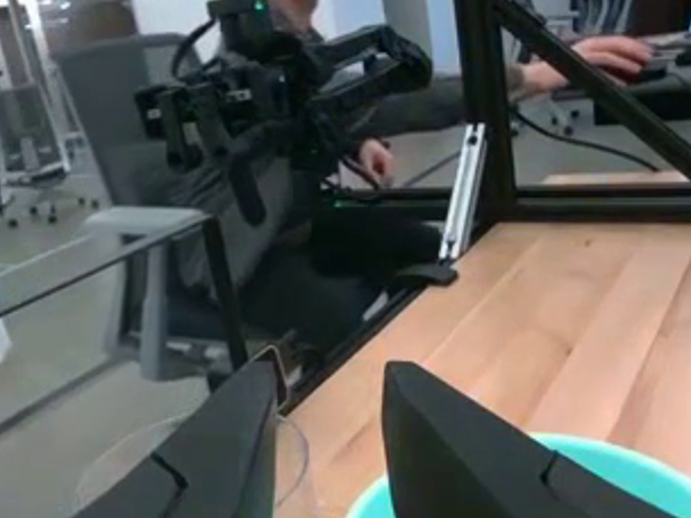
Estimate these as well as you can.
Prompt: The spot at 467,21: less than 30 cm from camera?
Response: no

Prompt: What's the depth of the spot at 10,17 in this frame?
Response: 436.6 cm

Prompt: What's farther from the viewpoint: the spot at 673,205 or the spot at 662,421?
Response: the spot at 673,205

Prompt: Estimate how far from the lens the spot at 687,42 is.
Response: 116.4 cm

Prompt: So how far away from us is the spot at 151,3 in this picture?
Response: 446.0 cm

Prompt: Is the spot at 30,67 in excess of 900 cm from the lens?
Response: no

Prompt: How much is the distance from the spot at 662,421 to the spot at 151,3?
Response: 457.6 cm

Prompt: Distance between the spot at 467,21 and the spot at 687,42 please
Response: 58.2 cm

